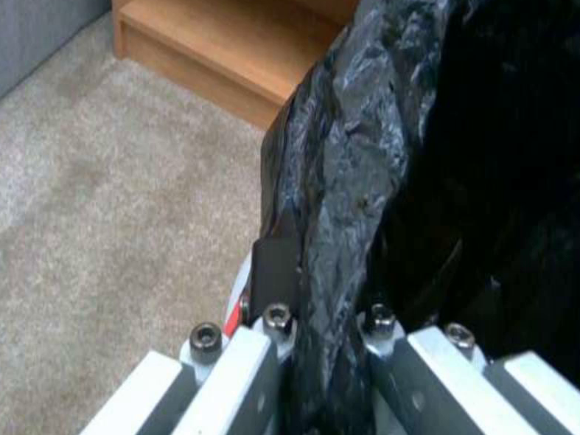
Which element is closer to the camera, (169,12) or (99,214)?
(99,214)

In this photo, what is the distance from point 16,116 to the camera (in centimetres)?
48.2

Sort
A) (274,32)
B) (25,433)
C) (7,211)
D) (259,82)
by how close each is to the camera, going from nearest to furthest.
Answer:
1. (25,433)
2. (7,211)
3. (259,82)
4. (274,32)

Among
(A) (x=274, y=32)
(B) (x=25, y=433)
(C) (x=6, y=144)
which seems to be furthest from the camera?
(A) (x=274, y=32)

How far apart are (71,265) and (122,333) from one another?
0.090 meters

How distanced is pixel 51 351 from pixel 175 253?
15.3cm

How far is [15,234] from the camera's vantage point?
39.4cm

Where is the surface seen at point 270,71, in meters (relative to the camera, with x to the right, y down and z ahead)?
(-0.032, -0.181, 0.598)

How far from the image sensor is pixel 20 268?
0.376m

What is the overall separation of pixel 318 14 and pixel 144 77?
1.208 ft

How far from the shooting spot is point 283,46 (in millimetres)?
650

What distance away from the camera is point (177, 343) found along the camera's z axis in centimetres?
38.5

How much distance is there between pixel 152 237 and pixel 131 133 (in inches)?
6.14

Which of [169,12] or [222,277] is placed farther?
[169,12]

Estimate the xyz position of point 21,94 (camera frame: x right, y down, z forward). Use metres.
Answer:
(-0.394, -0.136, 0.505)

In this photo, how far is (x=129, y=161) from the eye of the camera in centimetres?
50.1

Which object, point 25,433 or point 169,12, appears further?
point 169,12

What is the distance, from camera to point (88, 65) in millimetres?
583

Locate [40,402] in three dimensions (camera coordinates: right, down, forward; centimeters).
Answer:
(-23.2, 13.0, 31.7)

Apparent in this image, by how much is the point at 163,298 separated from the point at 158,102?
0.285m

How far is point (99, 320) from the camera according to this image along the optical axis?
14.67 inches

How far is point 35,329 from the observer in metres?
0.349

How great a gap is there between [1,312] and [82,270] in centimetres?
8.0
